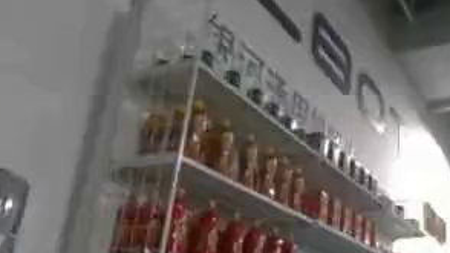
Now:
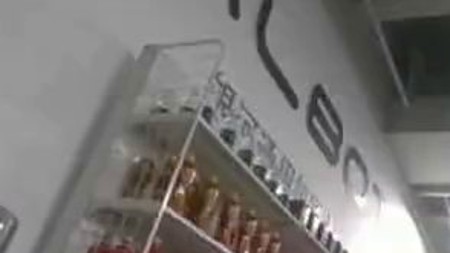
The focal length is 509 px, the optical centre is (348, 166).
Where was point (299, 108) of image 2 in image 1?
[302, 39]
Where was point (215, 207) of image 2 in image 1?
[232, 151]
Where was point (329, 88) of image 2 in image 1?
[329, 14]
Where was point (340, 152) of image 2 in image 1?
[351, 79]
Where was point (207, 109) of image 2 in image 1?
[206, 54]
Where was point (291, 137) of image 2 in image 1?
[299, 70]
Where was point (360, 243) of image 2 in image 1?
[384, 166]
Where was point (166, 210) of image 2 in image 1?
[183, 161]
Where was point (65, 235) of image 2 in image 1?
[92, 199]
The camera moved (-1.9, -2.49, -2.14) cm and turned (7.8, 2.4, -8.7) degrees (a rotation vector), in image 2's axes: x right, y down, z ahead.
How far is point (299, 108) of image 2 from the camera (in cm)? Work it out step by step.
Match in image 1: (302, 39)
Lens distortion: small
Without the rotation = (302, 39) rotated by (-7.8, -2.4, 8.7) degrees = (296, 103)
Shift in y = 103 − 108 = -5 px, too small to triangulate
Depth ≈ 337.3 cm
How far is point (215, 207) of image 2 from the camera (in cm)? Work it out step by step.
Match in image 1: (232, 151)
Lens distortion: small
Without the rotation = (232, 151) rotated by (-7.8, -2.4, 8.7) degrees = (207, 201)
Shift in x = 207 − 215 = -8 px, too small to triangulate
Depth ≈ 196.2 cm
